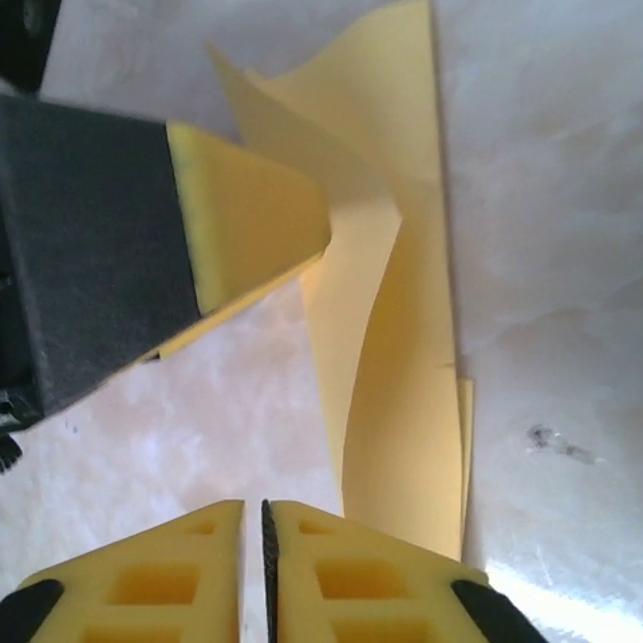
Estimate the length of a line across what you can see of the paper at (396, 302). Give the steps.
True size ≈ 14.5 cm
Opposite edges: (326, 50), (461, 531)
Size in pixels = √((461 - 326)² + (531 - 50)²) = 500 px
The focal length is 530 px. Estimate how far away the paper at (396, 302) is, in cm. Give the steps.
Distance from the camera = focal length × true size / size in pixels = 530 × 14.5 / 500 = 15.4 cm
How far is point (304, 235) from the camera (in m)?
0.11
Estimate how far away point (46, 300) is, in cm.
9.5
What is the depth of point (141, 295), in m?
0.10
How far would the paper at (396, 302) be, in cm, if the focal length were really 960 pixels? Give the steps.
Distance from the camera = focal length × true size / size in pixels = 960 × 14.5 / 500 = 27.8 cm
